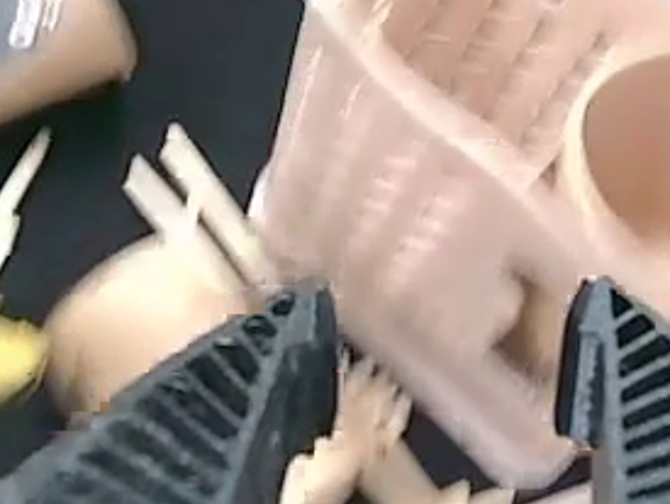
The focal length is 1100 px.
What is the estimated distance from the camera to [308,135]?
0.308 metres

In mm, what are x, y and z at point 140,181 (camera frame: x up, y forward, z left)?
(24, 383, 66)

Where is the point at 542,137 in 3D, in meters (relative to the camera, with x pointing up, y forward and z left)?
(0.039, 0.370, -0.070)

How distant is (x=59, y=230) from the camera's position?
0.375 meters

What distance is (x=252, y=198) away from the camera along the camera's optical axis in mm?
387

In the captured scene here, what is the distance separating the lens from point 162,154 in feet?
1.269

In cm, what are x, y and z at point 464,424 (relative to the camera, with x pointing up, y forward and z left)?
(-5.7, 37.3, -4.3)

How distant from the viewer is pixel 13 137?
1.251 feet

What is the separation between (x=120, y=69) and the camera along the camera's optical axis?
386mm

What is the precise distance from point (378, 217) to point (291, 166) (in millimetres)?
36

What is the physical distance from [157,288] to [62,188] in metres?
0.068

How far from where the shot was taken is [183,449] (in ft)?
0.345

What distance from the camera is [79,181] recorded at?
0.381m

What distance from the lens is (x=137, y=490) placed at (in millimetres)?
100

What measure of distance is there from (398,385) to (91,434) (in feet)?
0.902

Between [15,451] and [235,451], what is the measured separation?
268 mm
